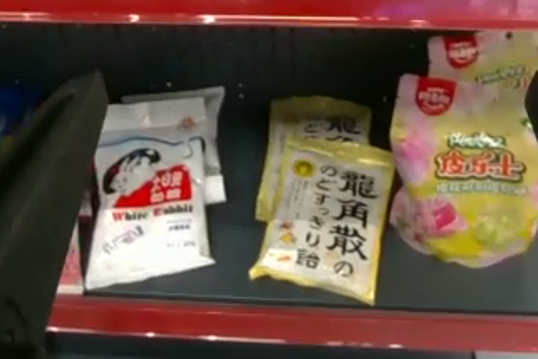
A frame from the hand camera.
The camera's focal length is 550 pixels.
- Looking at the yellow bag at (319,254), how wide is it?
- ~122 mm
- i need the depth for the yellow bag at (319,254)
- ~587 mm
